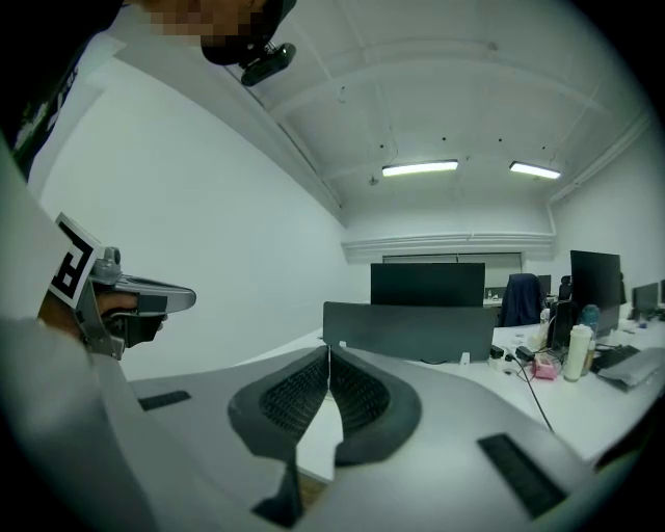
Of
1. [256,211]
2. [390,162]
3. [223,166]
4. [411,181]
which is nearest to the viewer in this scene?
[223,166]

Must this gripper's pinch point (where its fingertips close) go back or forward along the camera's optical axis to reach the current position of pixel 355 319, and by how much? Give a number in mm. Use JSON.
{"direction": "forward", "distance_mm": 633}

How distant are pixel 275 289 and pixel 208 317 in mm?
748

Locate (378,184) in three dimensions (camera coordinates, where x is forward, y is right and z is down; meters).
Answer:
(3.212, 1.036, -1.921)

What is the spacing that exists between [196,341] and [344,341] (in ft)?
3.21

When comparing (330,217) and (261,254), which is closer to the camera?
(261,254)

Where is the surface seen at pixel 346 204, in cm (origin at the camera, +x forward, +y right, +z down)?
(397.7, 36.5, -173.7)

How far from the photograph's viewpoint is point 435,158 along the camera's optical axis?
216.0cm

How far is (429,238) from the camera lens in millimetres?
2912

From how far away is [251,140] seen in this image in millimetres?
1491

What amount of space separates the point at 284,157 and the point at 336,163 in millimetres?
1170

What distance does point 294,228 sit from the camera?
1.96m

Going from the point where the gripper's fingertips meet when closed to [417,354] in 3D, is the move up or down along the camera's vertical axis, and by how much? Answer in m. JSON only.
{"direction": "down", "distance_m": 0.332}

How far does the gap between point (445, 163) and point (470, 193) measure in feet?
5.41

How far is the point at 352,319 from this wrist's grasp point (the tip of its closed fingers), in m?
0.68

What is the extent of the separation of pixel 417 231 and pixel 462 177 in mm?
1547

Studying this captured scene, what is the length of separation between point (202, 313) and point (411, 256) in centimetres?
381.7

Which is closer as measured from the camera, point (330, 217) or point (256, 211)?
point (256, 211)

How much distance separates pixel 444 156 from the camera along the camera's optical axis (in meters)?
2.09

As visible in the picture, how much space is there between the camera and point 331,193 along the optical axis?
137.79 inches

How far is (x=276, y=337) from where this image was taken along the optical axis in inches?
59.97

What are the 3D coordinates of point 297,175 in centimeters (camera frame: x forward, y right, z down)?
(237.6, -59.1, -159.1)

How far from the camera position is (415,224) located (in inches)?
124.24

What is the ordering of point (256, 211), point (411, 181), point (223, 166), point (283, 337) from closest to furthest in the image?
point (223, 166), point (256, 211), point (283, 337), point (411, 181)

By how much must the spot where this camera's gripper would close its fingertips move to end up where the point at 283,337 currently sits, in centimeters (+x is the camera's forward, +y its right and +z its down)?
(150.4, -54.0, 69.5)

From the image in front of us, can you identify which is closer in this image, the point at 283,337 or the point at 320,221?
the point at 283,337

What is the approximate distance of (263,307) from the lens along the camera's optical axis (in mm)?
1409
